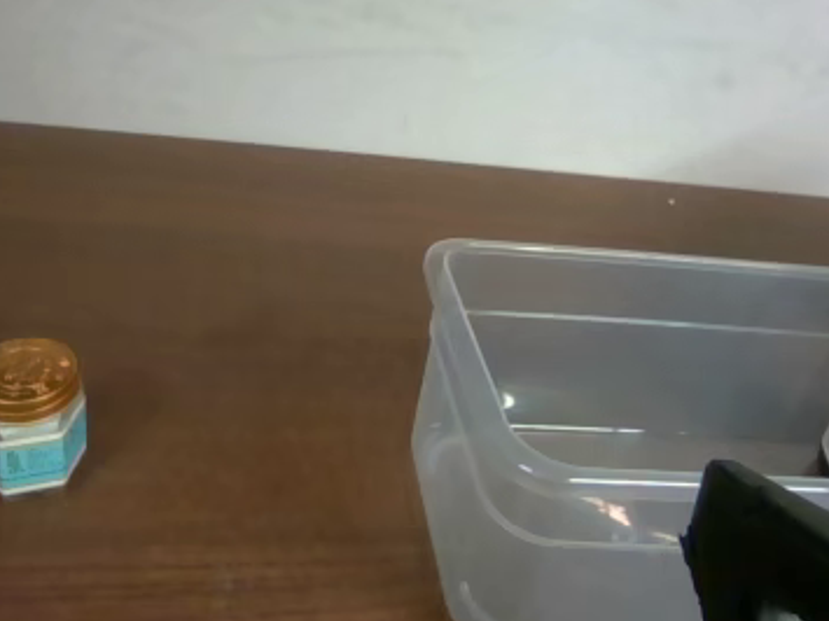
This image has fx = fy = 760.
(1) Assuming x increases rightward, does the jar have a smaller x-coordinate than the image's centre pixel?
1. no
2. yes
Solution: 2
(2) Which half of a mirrored copy of this photo contains the jar, left or right?
1. right
2. left
Solution: 1
(3) To reach the container at x=627, y=365 from the image centre, should the gripper move towards or away from the image's left edge?
1. towards
2. away from
Solution: 2
